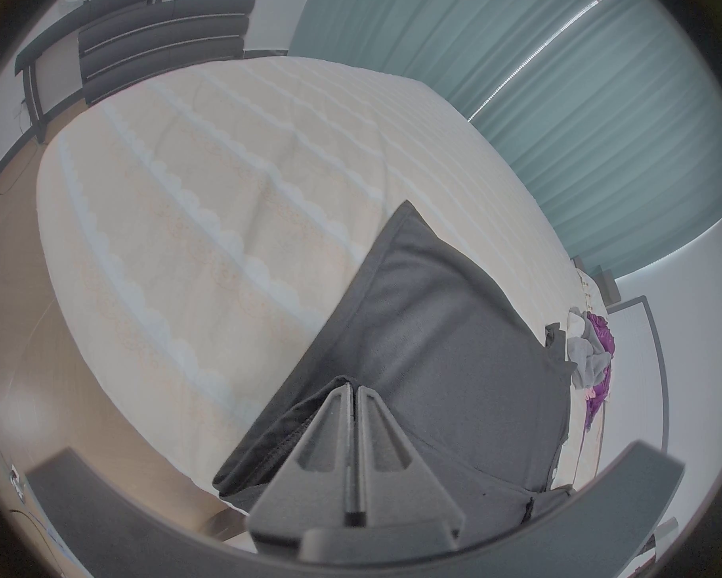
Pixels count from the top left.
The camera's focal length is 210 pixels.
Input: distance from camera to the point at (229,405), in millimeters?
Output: About 105 millimeters.
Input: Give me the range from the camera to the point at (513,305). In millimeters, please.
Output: About 302 millimeters.
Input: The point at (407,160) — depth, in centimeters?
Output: About 29.4 centimeters.
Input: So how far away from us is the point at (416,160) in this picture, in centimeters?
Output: About 30.9 centimeters.
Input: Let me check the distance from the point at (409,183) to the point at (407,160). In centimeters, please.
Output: About 6.1 centimeters.
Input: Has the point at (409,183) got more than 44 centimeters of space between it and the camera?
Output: No.
